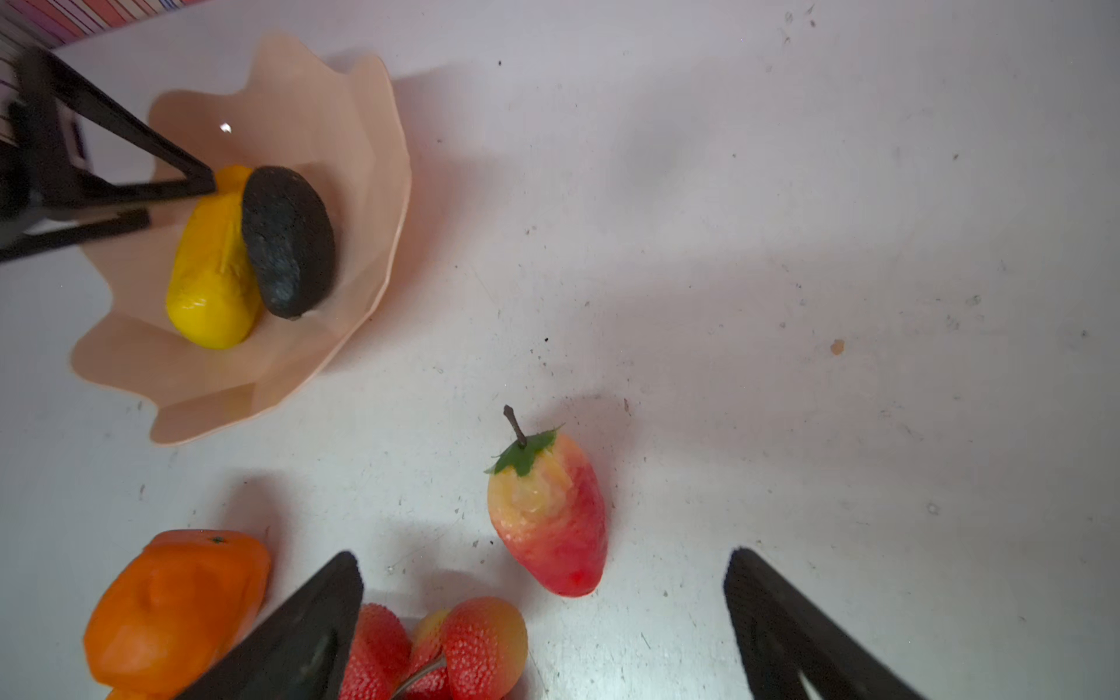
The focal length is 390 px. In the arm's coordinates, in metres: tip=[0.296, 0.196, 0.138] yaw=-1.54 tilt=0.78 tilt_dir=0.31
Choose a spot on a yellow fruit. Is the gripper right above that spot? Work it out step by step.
Yellow fruit: pixel (209, 273)
Where the gripper would land: (586, 523)
Offset right in the image: about -0.233 m
Offset up in the image: about 0.133 m
Image right, in the arm's axes = (cos(yaw), sin(yaw)) = (cos(-1.54), sin(-1.54)) = (0.031, -1.000)
Image up, in the arm's axes = (-sin(yaw), cos(yaw)) = (1.000, 0.031)
Move = offset right * image right + offset up * image up = -0.233 * (0.031, -1.000) + 0.133 * (1.000, 0.031) = (0.126, 0.237) m
New position = tip + move = (0.296, 0.196) + (0.126, 0.237) = (0.422, 0.433) m
Distance to move = sqrt(0.126^2 + 0.237^2) = 0.268 m
Lined up (within 0.02 m)? 0.268 >= 0.02, so no
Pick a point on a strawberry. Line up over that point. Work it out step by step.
Strawberry: pixel (549, 521)
Where the gripper would land: (586, 523)
Offset right in the image: about -0.016 m
Offset up in the image: about 0.001 m
Image right, in the arm's axes = (cos(yaw), sin(yaw)) = (cos(-1.54), sin(-1.54)) = (0.031, -1.000)
Image up, in the arm's axes = (-sin(yaw), cos(yaw)) = (1.000, 0.031)
Move = offset right * image right + offset up * image up = -0.016 * (0.031, -1.000) + 0.001 * (1.000, 0.031) = (0.001, 0.016) m
New position = tip + move = (0.296, 0.196) + (0.001, 0.016) = (0.297, 0.212) m
Distance to move = sqrt(0.001^2 + 0.016^2) = 0.016 m
Lined up to begin with (within 0.02 m)? 0.016 < 0.02, so yes
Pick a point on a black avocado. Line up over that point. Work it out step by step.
Black avocado: pixel (287, 242)
Where the gripper would land: (586, 523)
Offset right in the image: about -0.189 m
Offset up in the image: about 0.154 m
Image right, in the arm's axes = (cos(yaw), sin(yaw)) = (cos(-1.54), sin(-1.54)) = (0.031, -1.000)
Image up, in the arm's axes = (-sin(yaw), cos(yaw)) = (1.000, 0.031)
Move = offset right * image right + offset up * image up = -0.189 * (0.031, -1.000) + 0.154 * (1.000, 0.031) = (0.148, 0.194) m
New position = tip + move = (0.296, 0.196) + (0.148, 0.194) = (0.444, 0.390) m
Distance to move = sqrt(0.148^2 + 0.194^2) = 0.244 m
Lined up to begin with (within 0.02 m)? 0.244 >= 0.02, so no
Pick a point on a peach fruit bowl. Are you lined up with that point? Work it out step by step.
Peach fruit bowl: pixel (339, 121)
Where the gripper would land: (586, 523)
Offset right in the image: about -0.170 m
Offset up in the image: about 0.246 m
Image right, in the arm's axes = (cos(yaw), sin(yaw)) = (cos(-1.54), sin(-1.54)) = (0.031, -1.000)
Image up, in the arm's axes = (-sin(yaw), cos(yaw)) = (1.000, 0.031)
Move = offset right * image right + offset up * image up = -0.170 * (0.031, -1.000) + 0.246 * (1.000, 0.031) = (0.241, 0.178) m
New position = tip + move = (0.296, 0.196) + (0.241, 0.178) = (0.537, 0.374) m
Distance to move = sqrt(0.241^2 + 0.178^2) = 0.300 m
Lined up (within 0.02 m)? 0.300 >= 0.02, so no
